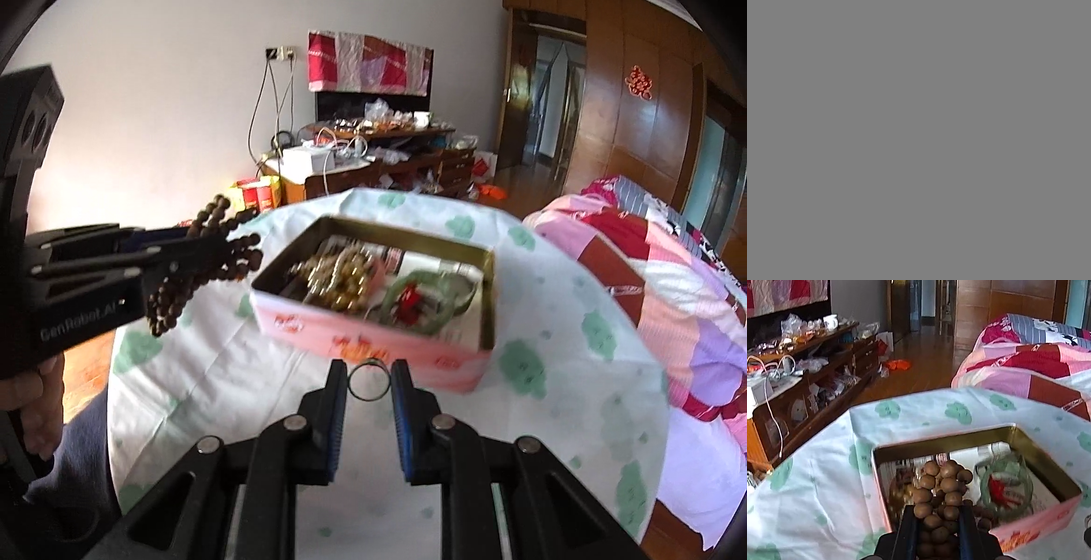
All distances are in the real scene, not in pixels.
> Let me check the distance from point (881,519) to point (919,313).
about 451.5 centimetres
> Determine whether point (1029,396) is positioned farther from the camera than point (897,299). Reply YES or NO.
NO
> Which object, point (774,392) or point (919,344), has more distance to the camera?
point (919,344)
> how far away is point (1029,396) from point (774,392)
about 103.4 centimetres
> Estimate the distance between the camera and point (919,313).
about 429.5 centimetres
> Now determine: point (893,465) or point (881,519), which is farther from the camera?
point (893,465)
